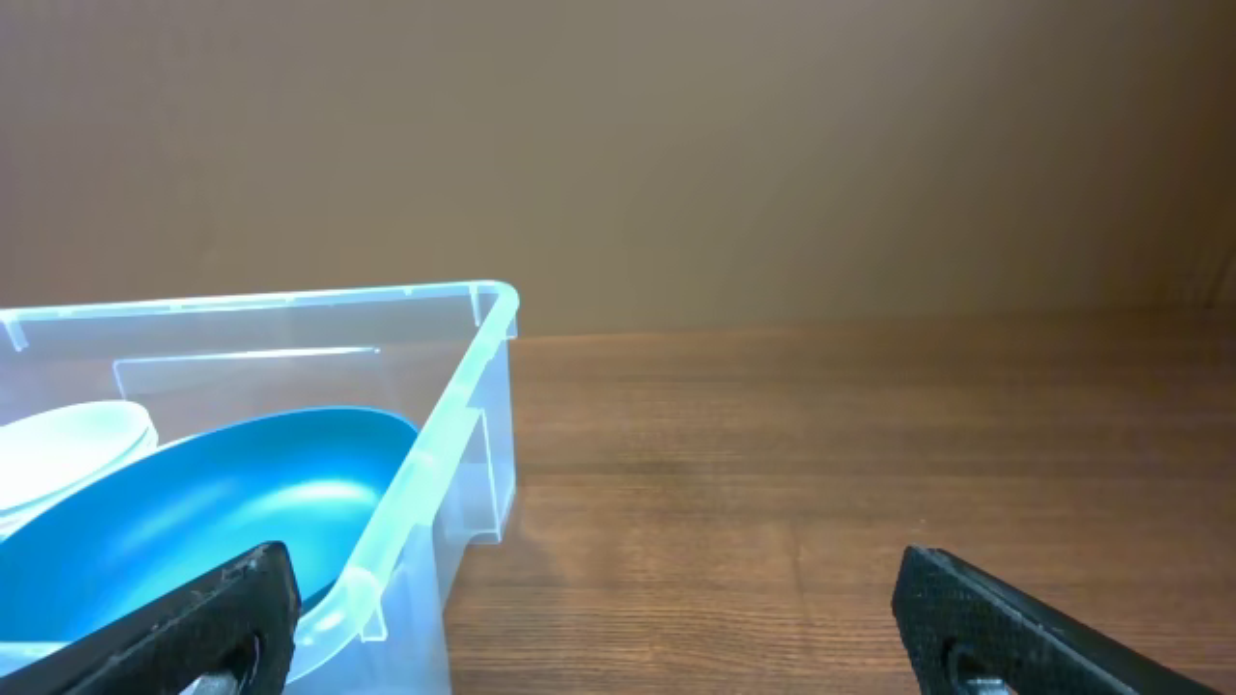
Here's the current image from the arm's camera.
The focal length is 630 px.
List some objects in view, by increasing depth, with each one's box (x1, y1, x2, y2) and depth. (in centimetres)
1. white plastic lid: [0, 402, 156, 535]; 37.3 cm
2. blue bowl: [0, 407, 417, 643]; 37.8 cm
3. clear plastic bin: [0, 282, 518, 695]; 40.2 cm

